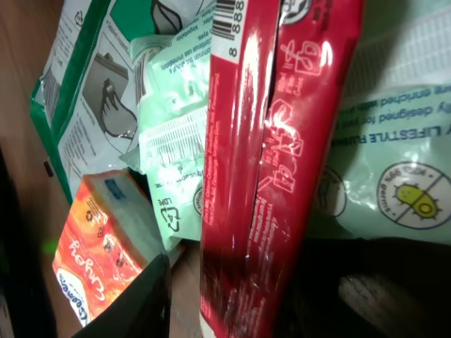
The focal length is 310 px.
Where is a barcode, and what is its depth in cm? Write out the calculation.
Location: (51, 87)
Edge pixels: (51, 69), (51, 124)
Span in the image = 124 − 69 = 55 px
True span ≈ 3.5 cm
Distance from the camera = focal length × true span ÷ span in the image = 310 × 3.5 ÷ 55 = 19.7 cm
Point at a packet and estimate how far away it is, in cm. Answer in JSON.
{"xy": [109, 242], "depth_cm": 11.6}
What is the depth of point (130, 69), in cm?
13.1
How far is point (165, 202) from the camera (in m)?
0.10
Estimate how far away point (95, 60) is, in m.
0.15
